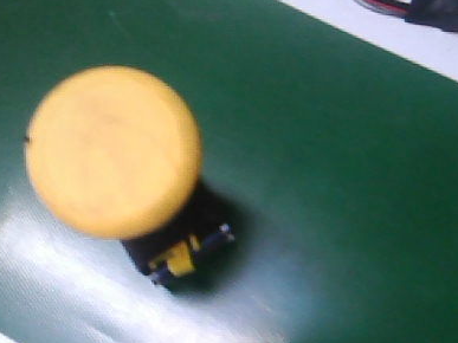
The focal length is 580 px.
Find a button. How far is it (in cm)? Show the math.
Pixel: (114, 150)
Edges: (52, 89), (175, 213)
Apparent size = √((175 - 52)² + (213 - 89)²) = 175 px
Physical size ≈ 3.4 cm
Depth = focal length · physical size / apparent size = 580 · 3.4 / 175 = 11.3 cm
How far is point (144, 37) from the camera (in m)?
0.21
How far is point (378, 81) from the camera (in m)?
0.20
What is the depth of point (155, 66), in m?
0.21
